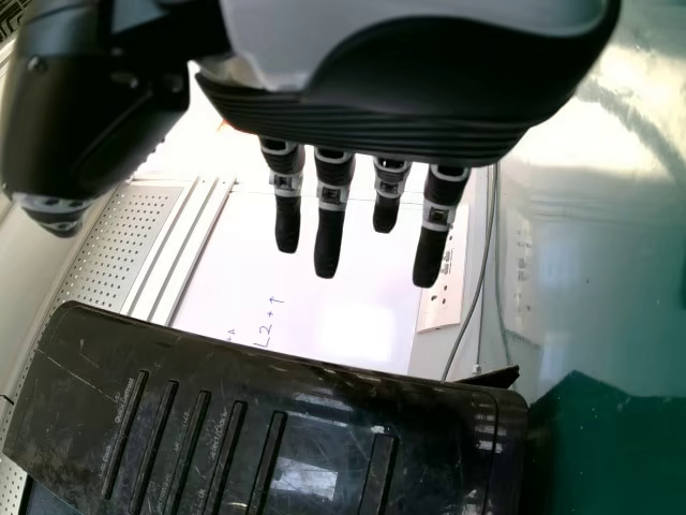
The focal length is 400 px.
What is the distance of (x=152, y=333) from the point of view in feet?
0.555

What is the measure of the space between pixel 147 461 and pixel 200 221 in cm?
46.7

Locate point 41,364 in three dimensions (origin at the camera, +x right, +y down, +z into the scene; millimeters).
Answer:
(-175, 60, 163)

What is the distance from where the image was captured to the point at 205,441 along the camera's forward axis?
14.3 cm

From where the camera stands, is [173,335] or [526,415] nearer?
[526,415]

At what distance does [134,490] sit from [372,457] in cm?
10.3

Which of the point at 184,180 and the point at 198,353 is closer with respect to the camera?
the point at 198,353

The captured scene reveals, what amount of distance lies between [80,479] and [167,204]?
0.514 meters

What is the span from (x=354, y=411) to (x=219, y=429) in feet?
0.184

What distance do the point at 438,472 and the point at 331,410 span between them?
4.6cm

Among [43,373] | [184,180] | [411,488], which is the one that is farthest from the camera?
[184,180]

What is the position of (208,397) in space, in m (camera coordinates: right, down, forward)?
(-0.068, 0.061, 0.152)

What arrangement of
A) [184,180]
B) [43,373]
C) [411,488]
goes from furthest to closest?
[184,180] > [43,373] > [411,488]

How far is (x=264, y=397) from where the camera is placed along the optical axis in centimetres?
15.1

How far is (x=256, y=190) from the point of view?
57.6cm

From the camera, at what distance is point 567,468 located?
0.114 metres

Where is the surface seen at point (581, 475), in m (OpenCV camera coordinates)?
(0.065, 0.070, 0.103)

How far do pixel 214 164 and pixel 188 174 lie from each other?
0.158ft

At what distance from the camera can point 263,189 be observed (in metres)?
0.573

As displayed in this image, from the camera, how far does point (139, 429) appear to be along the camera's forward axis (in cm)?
14.6

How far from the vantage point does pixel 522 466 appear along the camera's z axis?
0.406 feet

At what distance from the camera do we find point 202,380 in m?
0.157
